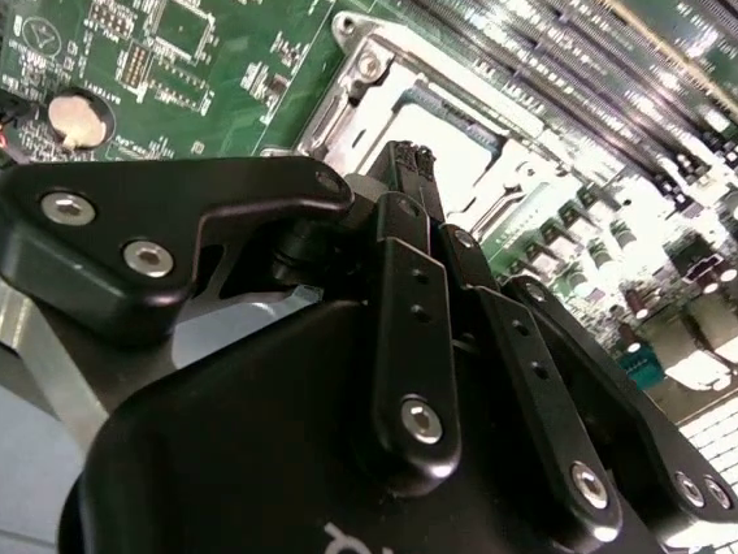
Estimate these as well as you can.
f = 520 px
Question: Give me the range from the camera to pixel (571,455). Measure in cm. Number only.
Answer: 7.7

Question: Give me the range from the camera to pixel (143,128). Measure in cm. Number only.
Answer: 18.8

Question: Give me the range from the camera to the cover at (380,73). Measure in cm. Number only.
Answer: 16.7

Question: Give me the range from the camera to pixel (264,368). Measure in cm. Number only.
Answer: 7.3

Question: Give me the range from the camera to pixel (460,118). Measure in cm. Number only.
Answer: 17.9

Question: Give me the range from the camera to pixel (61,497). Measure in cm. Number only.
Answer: 14.1

